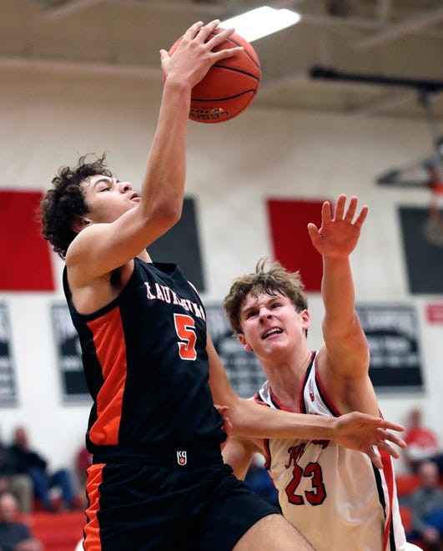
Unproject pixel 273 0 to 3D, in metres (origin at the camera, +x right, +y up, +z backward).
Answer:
(0.67, 3.59, -13.32)

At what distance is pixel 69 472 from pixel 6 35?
20.4ft

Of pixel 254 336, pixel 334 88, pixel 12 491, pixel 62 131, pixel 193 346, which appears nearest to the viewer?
pixel 193 346

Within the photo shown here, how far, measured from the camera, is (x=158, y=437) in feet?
12.2

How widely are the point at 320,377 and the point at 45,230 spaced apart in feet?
4.63

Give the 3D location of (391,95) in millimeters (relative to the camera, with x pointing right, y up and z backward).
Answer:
(2952, 3118, -17703)

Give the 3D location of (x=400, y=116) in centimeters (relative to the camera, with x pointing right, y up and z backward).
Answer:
(321, 286, -1836)

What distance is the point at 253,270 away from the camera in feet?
53.1

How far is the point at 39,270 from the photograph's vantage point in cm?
1423

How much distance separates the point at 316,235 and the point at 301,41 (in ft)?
43.2

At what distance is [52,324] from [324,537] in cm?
1010

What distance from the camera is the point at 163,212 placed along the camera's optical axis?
3.53 meters

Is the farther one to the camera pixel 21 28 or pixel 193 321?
pixel 21 28

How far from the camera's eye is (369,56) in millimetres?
17531

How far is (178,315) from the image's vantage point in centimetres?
395

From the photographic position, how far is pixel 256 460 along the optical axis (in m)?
14.5

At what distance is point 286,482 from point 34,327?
989 centimetres

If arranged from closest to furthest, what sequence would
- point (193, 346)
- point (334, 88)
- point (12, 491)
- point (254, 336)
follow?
point (193, 346), point (254, 336), point (12, 491), point (334, 88)

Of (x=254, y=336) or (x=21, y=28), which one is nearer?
(x=254, y=336)

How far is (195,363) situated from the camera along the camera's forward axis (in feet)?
12.8

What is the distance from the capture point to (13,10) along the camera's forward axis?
1458cm

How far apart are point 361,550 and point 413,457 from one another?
11.8m

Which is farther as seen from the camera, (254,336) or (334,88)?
(334,88)
